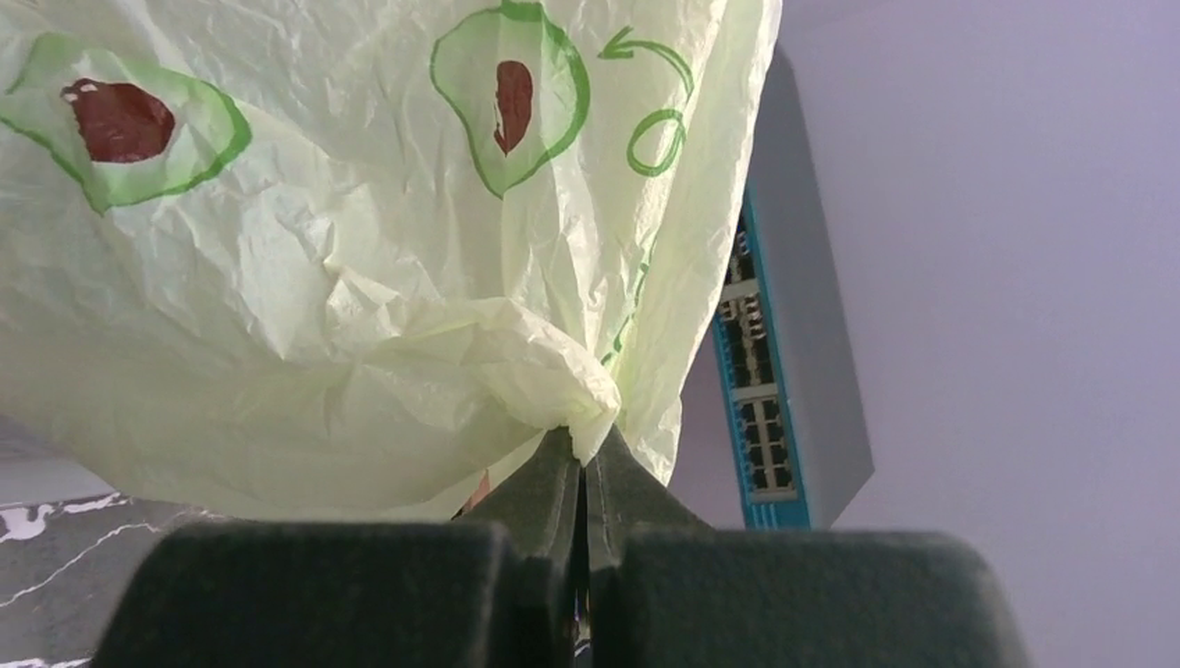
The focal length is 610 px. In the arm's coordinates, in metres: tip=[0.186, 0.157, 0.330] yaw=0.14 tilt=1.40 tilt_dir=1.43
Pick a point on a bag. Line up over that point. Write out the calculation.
Bag: pixel (280, 334)
Going straight down, the gripper lands at: (58, 501)
Error right in the image ≈ -0.059 m, after correcting for the viewing angle (in raw pixels, the point is right of the landing spot)
Error up in the image ≈ 0.010 m
Image right, in the arm's axes = (cos(yaw), sin(yaw)) = (cos(0.14), sin(0.14)) = (0.990, 0.140)
Image up, in the arm's axes = (-sin(yaw), cos(yaw)) = (-0.140, 0.990)
Move = error right * image right + error up * image up = -0.059 * (0.990, 0.140) + 0.010 * (-0.140, 0.990) = (-0.060, 0.002) m
New position = tip + move = (0.186, 0.157) + (-0.060, 0.002) = (0.126, 0.159) m
Length of the move = sqrt((-0.060)^2 + 0.002^2) = 0.060 m
Lined up before moving (within 0.02 m)? 0.060 >= 0.02, so no
